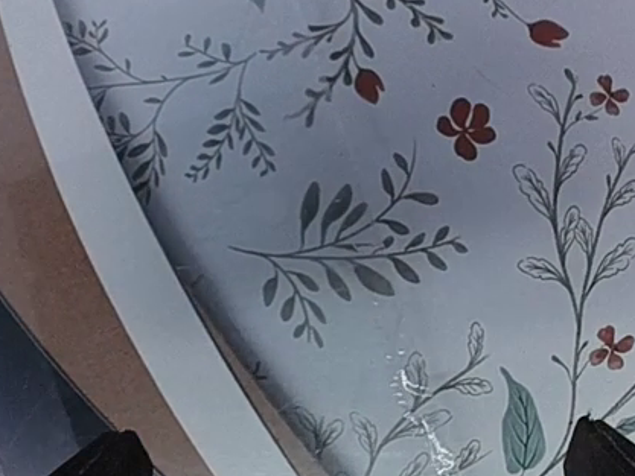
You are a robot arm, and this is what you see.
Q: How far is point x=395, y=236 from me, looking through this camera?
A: 14.7 cm
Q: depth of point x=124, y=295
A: 16.2 cm
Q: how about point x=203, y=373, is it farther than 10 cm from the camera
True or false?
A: True
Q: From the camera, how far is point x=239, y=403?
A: 15.6 cm
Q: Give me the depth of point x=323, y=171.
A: 15.0 cm
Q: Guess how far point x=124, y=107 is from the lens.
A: 16.2 cm
